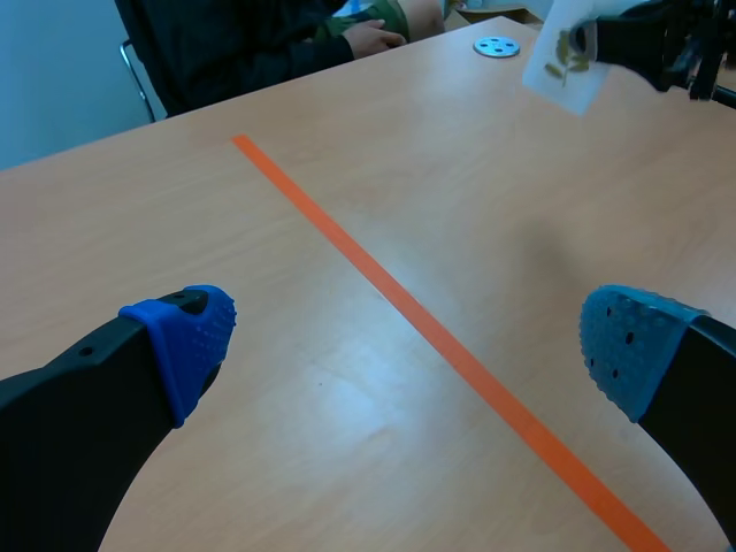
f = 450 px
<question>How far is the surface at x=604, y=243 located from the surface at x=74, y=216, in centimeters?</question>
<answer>53 centimeters.</answer>
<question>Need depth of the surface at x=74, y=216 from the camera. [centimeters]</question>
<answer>45 centimeters.</answer>
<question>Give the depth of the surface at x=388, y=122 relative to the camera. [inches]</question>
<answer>22 inches.</answer>
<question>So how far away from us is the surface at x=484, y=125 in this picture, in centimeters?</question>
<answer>55 centimeters.</answer>
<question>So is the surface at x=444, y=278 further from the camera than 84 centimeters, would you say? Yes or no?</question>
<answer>No.</answer>
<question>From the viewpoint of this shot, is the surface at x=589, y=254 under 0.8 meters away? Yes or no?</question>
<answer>Yes.</answer>
